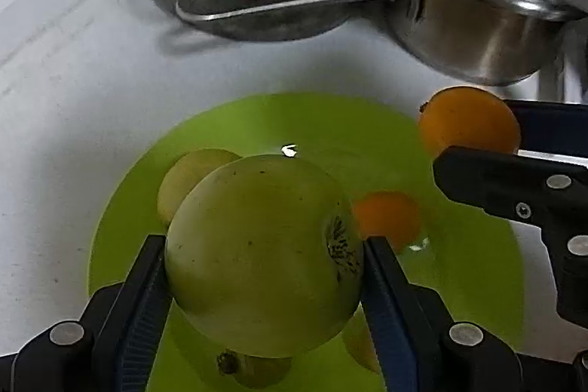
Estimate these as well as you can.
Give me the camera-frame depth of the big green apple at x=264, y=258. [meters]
About 0.089 m.
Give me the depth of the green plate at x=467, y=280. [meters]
About 0.216 m.
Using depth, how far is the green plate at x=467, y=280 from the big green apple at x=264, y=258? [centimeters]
17.3 cm or so.
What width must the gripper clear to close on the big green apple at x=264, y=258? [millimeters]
Roughly 45 mm.
